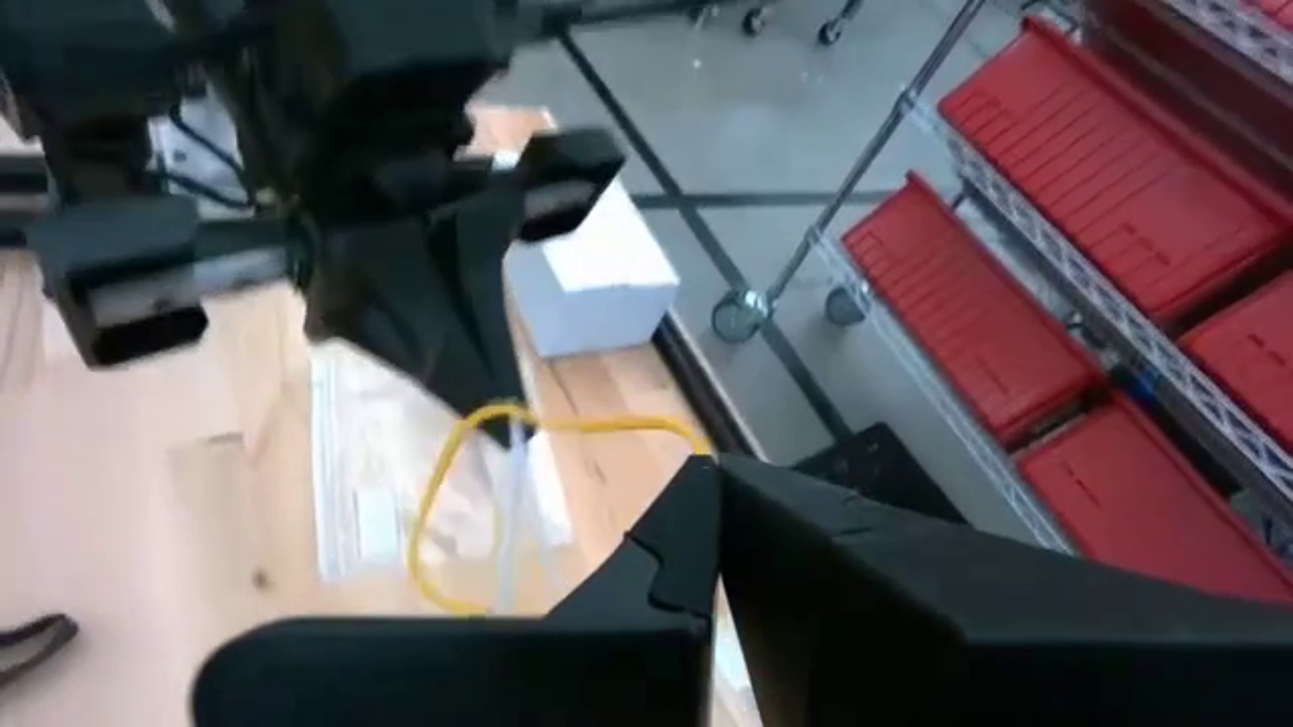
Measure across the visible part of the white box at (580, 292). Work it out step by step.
True size ≈ 12.2 cm
Edges: (527, 325), (657, 246)
Size in the image = √((657 - 527)² + (325 - 246)²) = 152 px
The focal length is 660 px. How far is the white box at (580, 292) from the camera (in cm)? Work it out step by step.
Distance from the camera = focal length · true size / size in the image = 660 · 12.2 / 152 = 53.0 cm
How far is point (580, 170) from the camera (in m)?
0.25
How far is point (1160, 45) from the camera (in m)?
1.02
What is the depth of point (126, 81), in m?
0.38
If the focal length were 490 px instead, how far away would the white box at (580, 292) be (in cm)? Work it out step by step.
Distance from the camera = focal length · true size / size in the image = 490 · 12.2 / 152 = 39.3 cm
